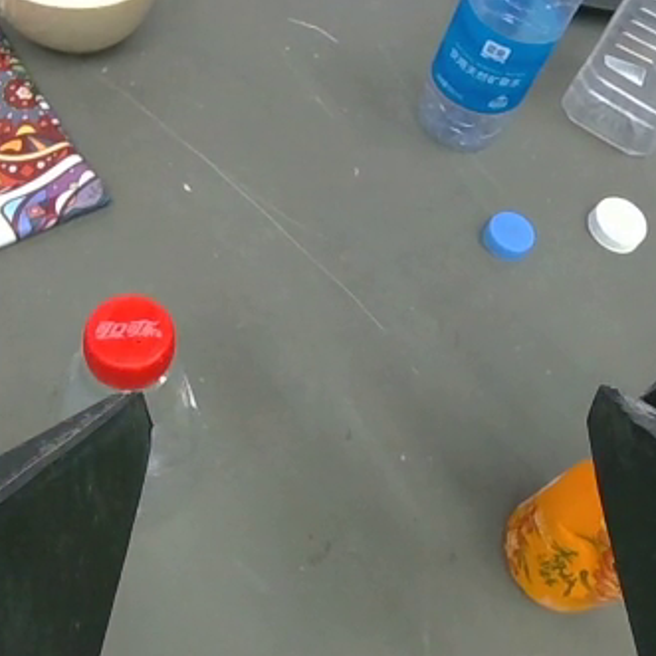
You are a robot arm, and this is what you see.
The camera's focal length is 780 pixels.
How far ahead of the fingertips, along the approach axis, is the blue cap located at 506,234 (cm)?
28.7 cm.

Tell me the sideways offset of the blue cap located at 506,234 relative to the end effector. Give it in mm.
Right: 92 mm.

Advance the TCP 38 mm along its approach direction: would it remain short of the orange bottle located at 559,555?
Yes.

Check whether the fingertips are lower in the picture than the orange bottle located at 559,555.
No.

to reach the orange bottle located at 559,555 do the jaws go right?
Yes.

